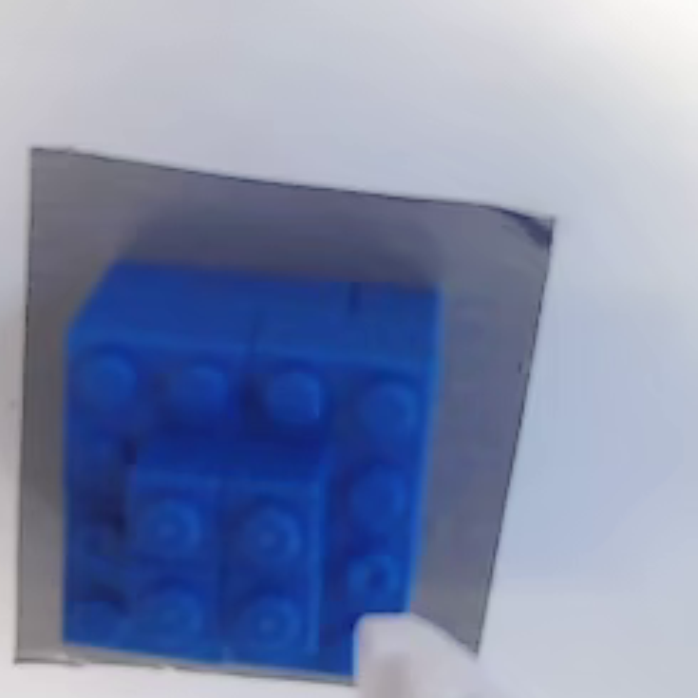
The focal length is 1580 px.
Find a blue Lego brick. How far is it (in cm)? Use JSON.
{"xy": [246, 411], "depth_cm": 13.5}
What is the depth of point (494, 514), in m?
0.16
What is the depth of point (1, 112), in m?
0.15
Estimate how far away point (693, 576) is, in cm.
15.7
